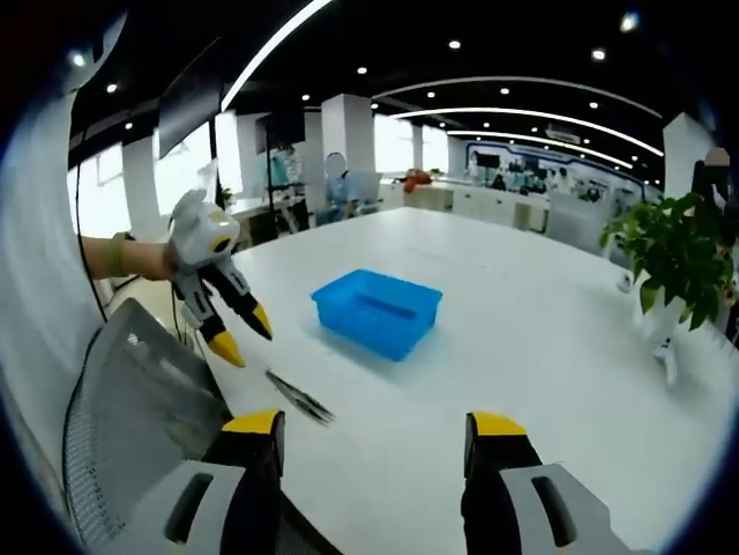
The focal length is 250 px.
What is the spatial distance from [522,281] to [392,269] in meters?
0.318

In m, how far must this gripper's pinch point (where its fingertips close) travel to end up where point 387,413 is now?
0.135

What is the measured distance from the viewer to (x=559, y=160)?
3343 mm

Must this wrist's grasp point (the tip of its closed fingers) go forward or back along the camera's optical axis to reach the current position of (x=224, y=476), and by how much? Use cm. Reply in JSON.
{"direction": "back", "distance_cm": 7.8}

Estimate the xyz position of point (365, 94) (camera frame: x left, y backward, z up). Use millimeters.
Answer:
(137, -3232, 3571)

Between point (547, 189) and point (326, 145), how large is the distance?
452.1cm

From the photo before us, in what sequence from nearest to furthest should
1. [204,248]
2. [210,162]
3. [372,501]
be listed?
[372,501] < [204,248] < [210,162]

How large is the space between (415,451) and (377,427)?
0.048 metres

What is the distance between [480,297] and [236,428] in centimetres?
45.8

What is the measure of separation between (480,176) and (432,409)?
571.2 centimetres

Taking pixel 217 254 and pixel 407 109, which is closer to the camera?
pixel 217 254

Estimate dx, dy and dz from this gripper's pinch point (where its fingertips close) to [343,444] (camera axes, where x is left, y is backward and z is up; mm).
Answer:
(33, -84, -86)

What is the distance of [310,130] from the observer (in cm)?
378.3

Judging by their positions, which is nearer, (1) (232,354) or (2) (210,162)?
(1) (232,354)

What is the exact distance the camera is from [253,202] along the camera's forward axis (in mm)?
2246

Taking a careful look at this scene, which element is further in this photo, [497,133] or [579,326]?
[497,133]

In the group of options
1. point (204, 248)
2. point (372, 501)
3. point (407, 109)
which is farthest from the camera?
point (407, 109)

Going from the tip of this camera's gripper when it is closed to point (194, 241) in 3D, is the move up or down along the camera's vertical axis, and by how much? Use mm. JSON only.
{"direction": "up", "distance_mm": 118}

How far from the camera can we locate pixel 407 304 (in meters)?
0.395

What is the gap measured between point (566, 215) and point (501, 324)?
4.798ft

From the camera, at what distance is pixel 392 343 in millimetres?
306

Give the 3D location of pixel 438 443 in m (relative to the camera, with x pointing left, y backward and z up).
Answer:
(-0.065, -0.206, -0.147)

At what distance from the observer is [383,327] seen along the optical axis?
0.991 feet

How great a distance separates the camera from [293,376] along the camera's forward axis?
291mm

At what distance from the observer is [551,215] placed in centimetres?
123.8

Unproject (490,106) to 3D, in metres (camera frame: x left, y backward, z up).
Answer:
(-2.288, -3.289, 3.696)

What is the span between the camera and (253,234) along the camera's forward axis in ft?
8.580
